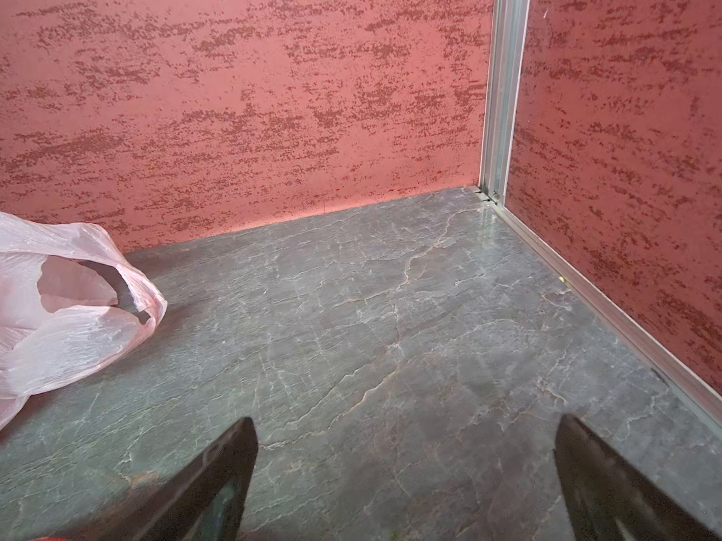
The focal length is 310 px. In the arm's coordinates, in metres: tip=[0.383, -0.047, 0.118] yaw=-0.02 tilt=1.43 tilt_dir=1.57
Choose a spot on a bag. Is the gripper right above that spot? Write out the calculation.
Bag: pixel (43, 318)
Going straight down, the gripper lands: below the picture
Gap right in the picture ~ -0.279 m
Gap up in the picture ~ 0.121 m
Picture right, in the arm's axes = (cos(yaw), sin(yaw)) = (cos(-0.02), sin(-0.02)) = (1.000, -0.020)
Picture up, in the arm's axes = (-sin(yaw), cos(yaw)) = (0.020, 1.000)
Move = gap right * picture right + gap up * picture up = -0.279 * (1.000, -0.020) + 0.121 * (0.020, 1.000) = (-0.277, 0.127) m
Goal = tip + move = (0.383, -0.047) + (-0.277, 0.127) = (0.106, 0.080) m
Length of the move = sqrt((-0.277)**2 + 0.127**2) = 0.305 m
Lined up (within 0.02 m)? 0.305 >= 0.02, so no
